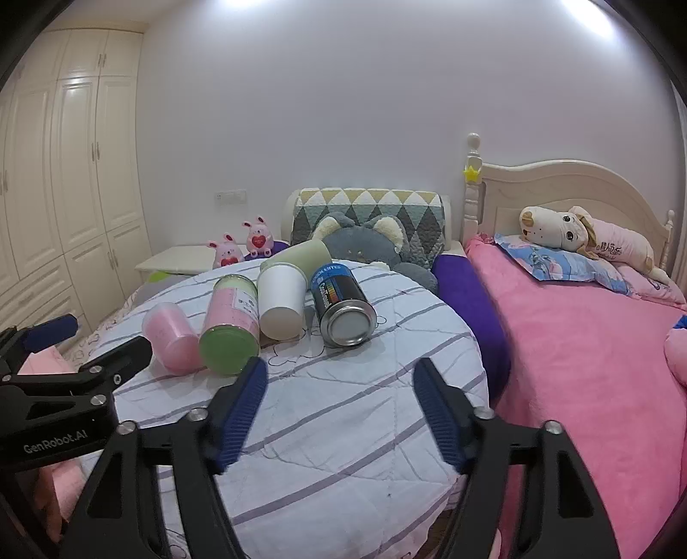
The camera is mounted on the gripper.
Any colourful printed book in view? No
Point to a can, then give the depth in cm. (341,305), 27.8 centimeters
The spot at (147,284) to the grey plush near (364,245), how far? 115.2 centimeters
